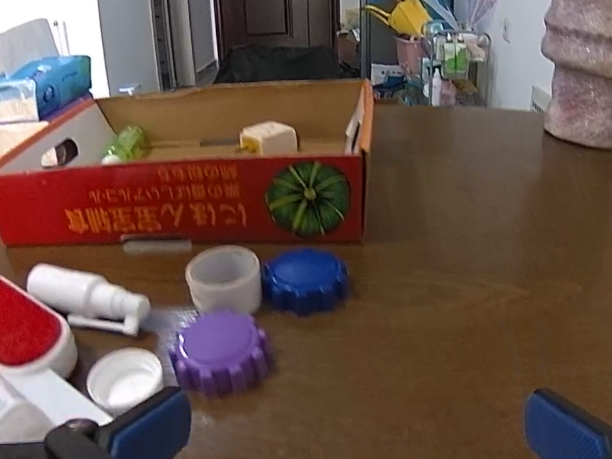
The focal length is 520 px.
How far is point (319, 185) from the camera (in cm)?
34.6
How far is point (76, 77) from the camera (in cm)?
55.9
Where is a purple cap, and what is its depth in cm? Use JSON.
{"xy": [220, 353], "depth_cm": 25.5}
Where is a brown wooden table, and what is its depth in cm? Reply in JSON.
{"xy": [497, 222], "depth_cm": 40.4}
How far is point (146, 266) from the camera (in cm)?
35.4
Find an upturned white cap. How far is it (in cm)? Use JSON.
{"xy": [125, 381], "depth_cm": 23.8}
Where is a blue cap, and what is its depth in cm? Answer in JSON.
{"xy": [305, 280], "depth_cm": 30.8}
